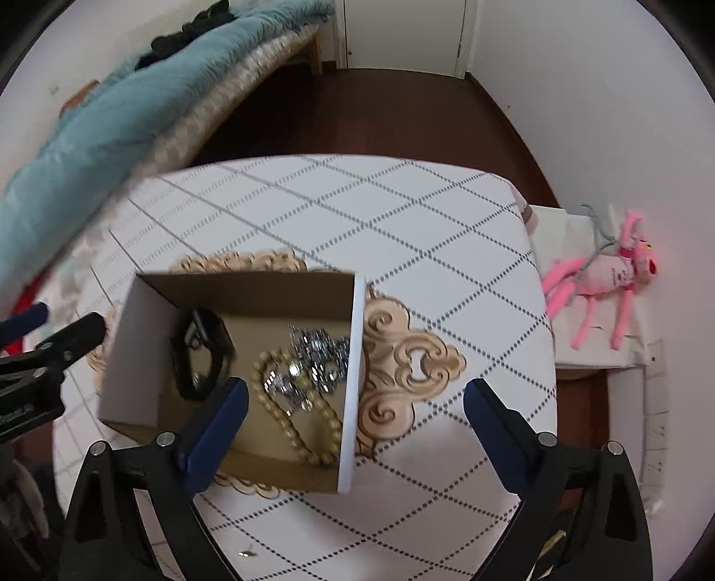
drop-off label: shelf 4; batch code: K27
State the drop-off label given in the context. Shelf 4
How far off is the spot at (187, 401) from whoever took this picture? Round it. 19 cm
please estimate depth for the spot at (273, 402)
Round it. 19 cm
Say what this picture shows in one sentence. It shows a gripper's view of an open box of jewellery on a patterned white table in a room with a bed and a dark floor.
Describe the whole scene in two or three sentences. An open box holding a black band, a string of beads and some shiny silver jewellery sits on a white surface with a dotted diamond pattern. Dark gripper parts reach in from the edges of the view. A pink toy lies on a white surface to the right, and a bed with a light blue cover is at the upper left.
